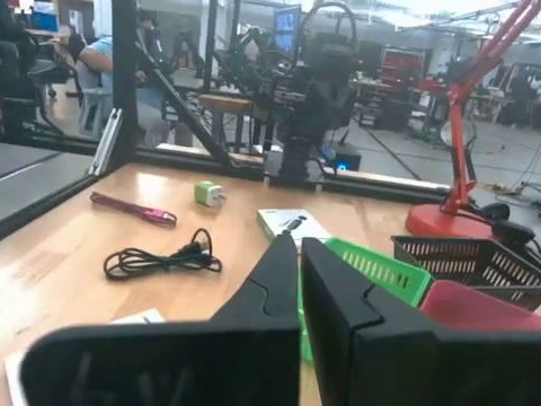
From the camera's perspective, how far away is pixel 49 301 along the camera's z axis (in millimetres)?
342

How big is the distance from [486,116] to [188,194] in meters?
4.417

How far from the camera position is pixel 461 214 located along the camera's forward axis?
24.27 inches

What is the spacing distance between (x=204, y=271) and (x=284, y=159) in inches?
14.76

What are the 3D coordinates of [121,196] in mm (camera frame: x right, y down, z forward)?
(-247, -10, 602)

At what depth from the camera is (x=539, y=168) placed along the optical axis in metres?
3.788

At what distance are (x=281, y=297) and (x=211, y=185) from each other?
1.803ft

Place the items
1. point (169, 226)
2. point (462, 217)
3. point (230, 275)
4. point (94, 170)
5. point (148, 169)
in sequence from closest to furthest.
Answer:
point (230, 275), point (169, 226), point (462, 217), point (94, 170), point (148, 169)

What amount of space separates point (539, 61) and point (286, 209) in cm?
441.6

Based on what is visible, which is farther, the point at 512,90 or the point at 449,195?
the point at 512,90

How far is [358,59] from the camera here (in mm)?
570

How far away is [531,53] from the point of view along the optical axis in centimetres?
377.9

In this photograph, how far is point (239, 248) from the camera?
0.493 metres

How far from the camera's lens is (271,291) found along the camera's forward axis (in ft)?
0.246

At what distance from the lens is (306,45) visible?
587 millimetres

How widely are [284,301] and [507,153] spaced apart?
474.7 cm

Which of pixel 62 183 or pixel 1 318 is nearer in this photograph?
pixel 1 318

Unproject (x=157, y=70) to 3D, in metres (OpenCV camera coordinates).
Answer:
(-0.225, -0.263, 0.722)

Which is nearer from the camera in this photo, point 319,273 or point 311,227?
point 319,273

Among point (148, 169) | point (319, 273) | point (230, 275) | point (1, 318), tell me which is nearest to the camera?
point (319, 273)

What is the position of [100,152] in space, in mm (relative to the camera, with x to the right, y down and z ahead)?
(-324, -96, 694)

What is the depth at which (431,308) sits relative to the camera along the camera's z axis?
1.102 feet

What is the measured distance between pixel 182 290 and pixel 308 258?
320mm
